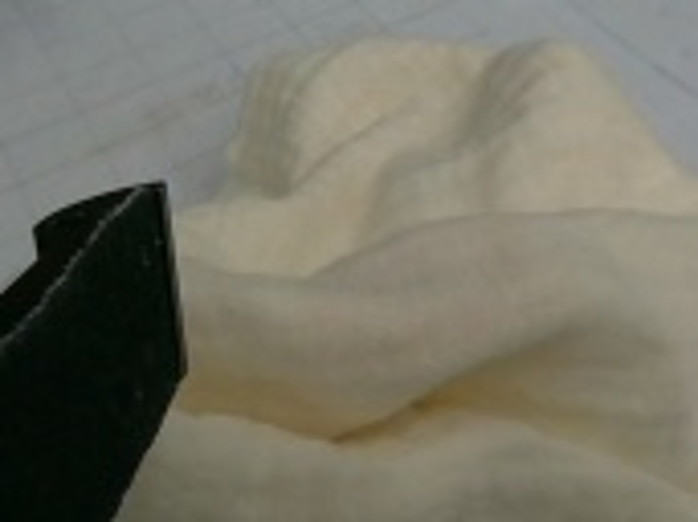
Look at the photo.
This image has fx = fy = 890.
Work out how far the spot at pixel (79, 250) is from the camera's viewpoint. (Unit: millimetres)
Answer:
84 millimetres
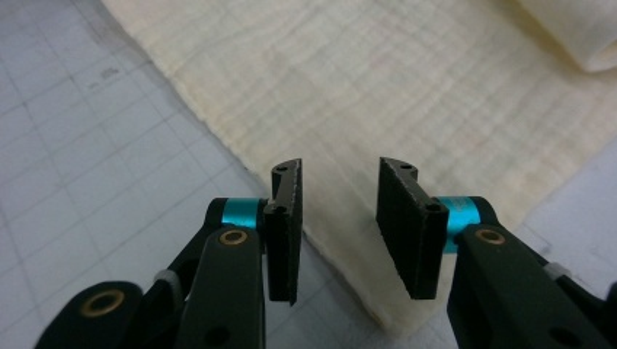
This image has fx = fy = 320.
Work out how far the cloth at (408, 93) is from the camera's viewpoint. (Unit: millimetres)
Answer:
135 millimetres
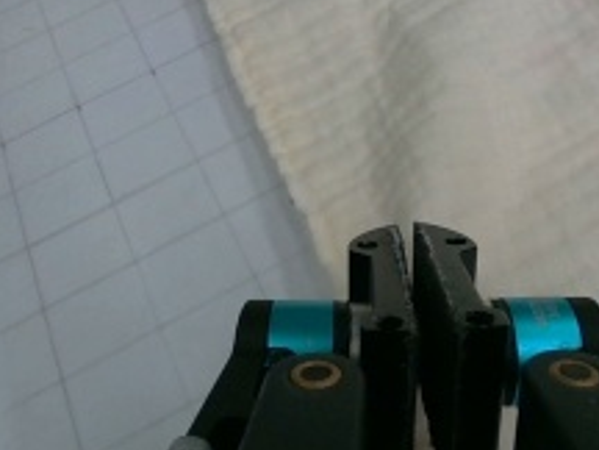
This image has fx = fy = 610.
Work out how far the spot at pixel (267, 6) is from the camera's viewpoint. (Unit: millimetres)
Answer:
184 millimetres
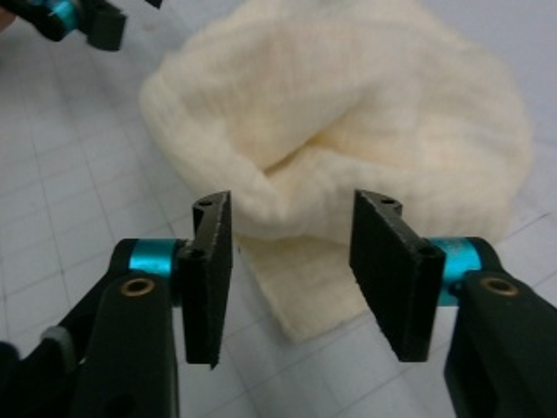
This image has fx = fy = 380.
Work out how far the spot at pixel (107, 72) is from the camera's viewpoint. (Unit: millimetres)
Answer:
239 millimetres
